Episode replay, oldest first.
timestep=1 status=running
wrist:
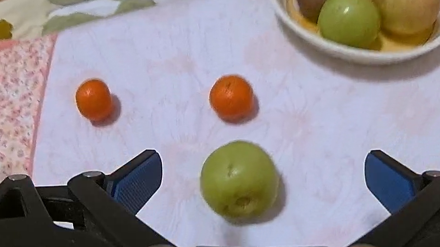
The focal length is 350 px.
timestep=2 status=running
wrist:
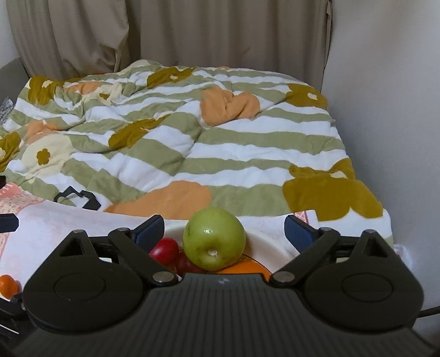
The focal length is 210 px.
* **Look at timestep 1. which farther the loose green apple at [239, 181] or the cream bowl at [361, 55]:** cream bowl
